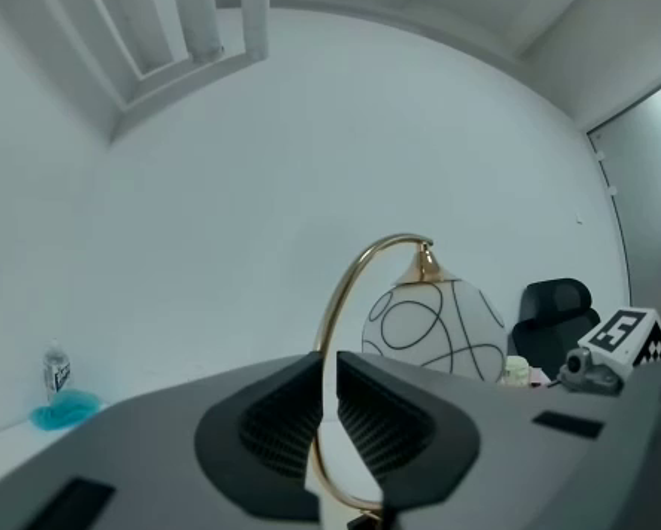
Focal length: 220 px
camera proximity the surface at [160, 372] vs the surface at [438, 43] ... the surface at [160, 372]
the surface at [308, 170] distance from viewpoint ... 63 centimeters
distance camera to the surface at [261, 238] ... 58 centimeters
the surface at [532, 231] ↔ the surface at [438, 43] distance ... 114 centimeters
3D distance between the surface at [160, 372] and the surface at [474, 165] ... 126 centimeters
